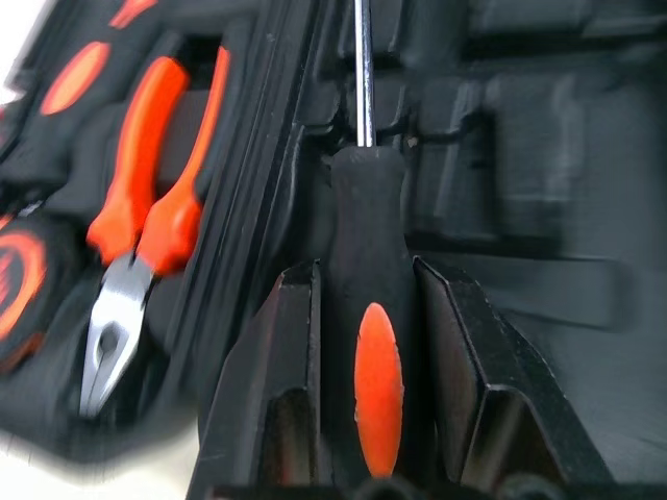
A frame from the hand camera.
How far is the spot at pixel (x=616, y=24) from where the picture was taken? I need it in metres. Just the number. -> 0.116
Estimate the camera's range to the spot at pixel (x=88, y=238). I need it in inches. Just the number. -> 5.8
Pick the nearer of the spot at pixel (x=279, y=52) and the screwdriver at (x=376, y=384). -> screwdriver at (x=376, y=384)
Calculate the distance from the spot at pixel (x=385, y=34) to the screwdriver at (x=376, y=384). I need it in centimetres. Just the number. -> 11.4
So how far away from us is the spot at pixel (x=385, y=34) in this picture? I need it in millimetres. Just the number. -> 135
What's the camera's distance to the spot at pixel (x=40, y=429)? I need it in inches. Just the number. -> 4.8
